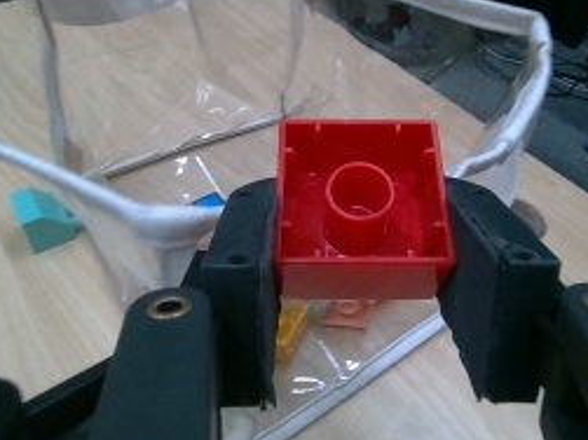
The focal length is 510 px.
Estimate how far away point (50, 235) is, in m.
0.340
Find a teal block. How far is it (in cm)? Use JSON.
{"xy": [52, 225], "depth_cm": 33.8}
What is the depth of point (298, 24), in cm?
40.2
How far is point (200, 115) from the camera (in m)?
0.470
